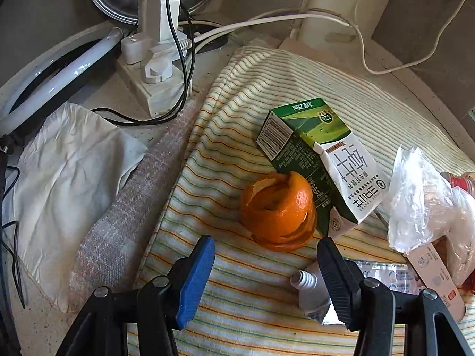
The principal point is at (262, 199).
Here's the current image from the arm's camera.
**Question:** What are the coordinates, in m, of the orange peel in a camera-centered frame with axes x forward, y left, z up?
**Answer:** [0.131, -0.009, -0.014]

